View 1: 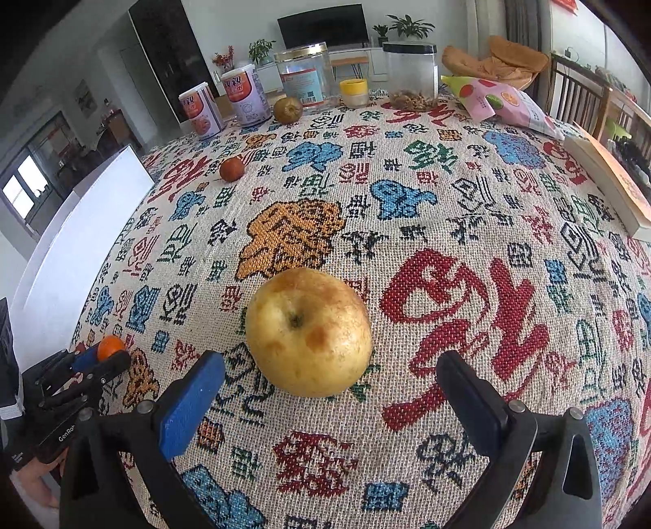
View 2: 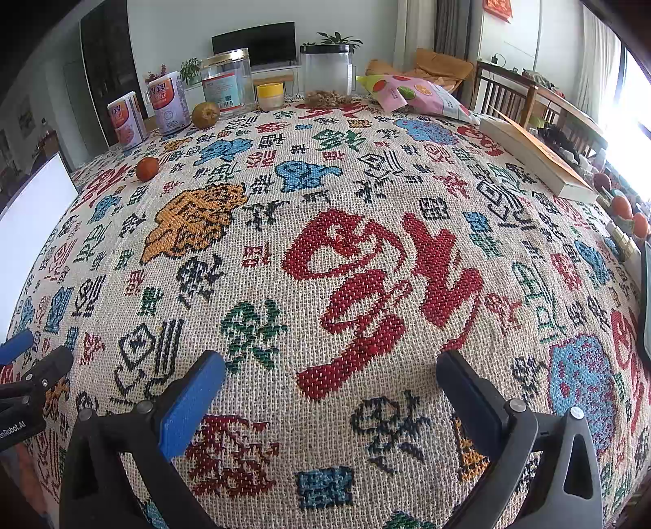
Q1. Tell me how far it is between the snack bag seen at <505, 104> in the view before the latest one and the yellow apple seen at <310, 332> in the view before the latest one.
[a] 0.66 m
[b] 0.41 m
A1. [b] 0.41 m

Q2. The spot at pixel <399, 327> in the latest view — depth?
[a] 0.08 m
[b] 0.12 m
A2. [b] 0.12 m

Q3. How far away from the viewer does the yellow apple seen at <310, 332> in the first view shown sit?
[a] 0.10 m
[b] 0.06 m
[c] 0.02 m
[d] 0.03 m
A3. [a] 0.10 m

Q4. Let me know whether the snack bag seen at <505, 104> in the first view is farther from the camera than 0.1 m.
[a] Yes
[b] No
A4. [a] Yes

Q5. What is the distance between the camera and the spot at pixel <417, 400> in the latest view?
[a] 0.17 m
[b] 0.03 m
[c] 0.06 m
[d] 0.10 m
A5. [d] 0.10 m

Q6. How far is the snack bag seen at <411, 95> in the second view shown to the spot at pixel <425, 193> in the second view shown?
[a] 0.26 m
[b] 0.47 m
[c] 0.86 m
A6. [a] 0.26 m

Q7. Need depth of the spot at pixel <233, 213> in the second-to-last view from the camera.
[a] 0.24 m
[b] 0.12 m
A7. [a] 0.24 m

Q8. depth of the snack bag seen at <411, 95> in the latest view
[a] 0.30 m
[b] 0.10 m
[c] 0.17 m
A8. [a] 0.30 m

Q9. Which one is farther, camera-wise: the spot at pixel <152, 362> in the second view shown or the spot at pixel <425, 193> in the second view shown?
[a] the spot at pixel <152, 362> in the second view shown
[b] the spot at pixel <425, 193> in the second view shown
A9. [b] the spot at pixel <425, 193> in the second view shown

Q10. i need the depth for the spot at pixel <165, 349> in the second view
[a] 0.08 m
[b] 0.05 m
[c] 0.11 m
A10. [c] 0.11 m

